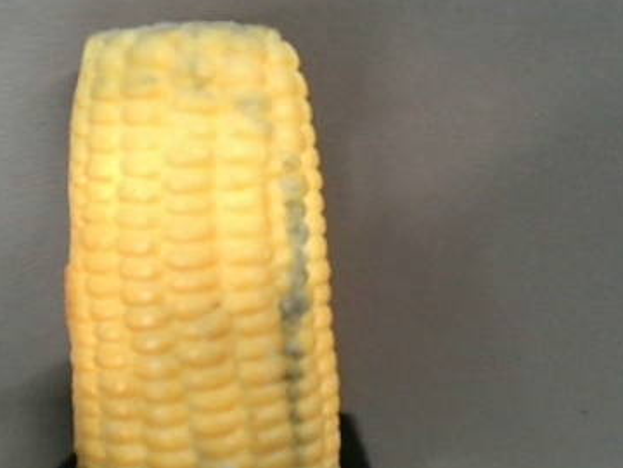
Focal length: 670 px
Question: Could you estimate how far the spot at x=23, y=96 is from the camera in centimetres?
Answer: 12.7

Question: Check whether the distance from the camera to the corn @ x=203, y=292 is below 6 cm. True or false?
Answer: False.

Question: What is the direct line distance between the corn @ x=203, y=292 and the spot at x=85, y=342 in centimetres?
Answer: 2.2

